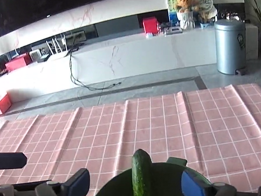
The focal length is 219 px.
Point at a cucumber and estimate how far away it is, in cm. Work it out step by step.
Position in the image: (143, 186)
Edges: (132, 189), (152, 186)
Span in pixels = √((152 − 132)² + (189 − 186)²) = 20 px
Physical span ≈ 3.1 cm
Depth = focal length × physical span / span in pixels = 219 × 3.1 / 20 = 33.9 cm
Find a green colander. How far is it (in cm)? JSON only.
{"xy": [107, 192], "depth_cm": 34.0}
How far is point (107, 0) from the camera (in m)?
1.733
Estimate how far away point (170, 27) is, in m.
1.805
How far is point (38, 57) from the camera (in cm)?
200.2
